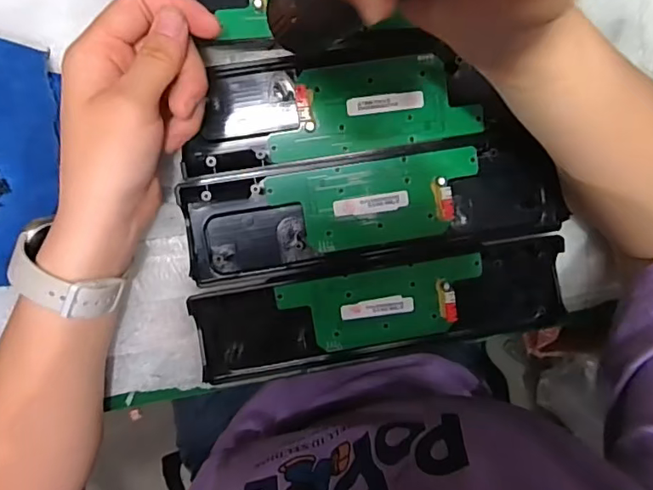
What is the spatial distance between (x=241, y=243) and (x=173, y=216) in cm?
4.8

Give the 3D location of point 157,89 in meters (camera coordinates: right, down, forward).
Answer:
(-0.080, -0.074, 0.245)

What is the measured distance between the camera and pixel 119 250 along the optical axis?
0.889 ft

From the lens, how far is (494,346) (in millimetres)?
1236

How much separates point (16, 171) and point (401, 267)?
25.2 centimetres

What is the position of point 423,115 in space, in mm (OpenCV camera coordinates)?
(63, -83, 329)

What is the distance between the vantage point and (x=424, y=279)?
0.34 m

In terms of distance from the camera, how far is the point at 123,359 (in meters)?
0.35

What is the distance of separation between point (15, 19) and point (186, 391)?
0.853 ft

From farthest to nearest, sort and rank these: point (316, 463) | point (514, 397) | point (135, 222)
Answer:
point (514, 397) → point (316, 463) → point (135, 222)

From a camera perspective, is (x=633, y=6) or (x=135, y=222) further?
(x=633, y=6)

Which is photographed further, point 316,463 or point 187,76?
point 316,463

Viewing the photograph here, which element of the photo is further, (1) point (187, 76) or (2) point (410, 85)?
(2) point (410, 85)

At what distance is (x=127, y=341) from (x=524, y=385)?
1081mm

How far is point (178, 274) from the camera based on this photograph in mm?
340

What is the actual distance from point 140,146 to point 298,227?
0.413 ft

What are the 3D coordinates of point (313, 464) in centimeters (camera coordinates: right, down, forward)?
(-0.8, 13.5, 31.9)

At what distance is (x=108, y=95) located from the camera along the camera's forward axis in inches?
9.30

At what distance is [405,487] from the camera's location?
0.894 feet

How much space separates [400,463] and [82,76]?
0.840ft

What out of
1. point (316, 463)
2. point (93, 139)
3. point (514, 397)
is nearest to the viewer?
point (93, 139)

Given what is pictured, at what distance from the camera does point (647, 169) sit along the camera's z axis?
0.25 metres

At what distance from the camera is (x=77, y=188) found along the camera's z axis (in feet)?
0.82
